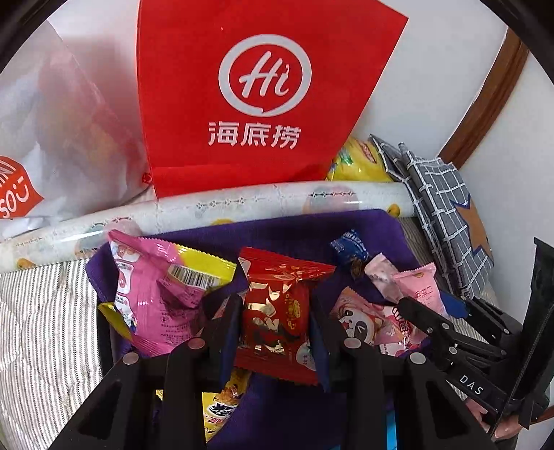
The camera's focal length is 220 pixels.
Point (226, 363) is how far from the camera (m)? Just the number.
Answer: 0.070
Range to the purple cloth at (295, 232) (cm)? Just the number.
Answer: 23.2
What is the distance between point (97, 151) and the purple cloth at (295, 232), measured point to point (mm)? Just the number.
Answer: 227
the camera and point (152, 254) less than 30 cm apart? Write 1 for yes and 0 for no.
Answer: 1
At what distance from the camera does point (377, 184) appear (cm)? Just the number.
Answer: 30.2
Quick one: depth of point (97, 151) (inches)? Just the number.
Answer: 6.3
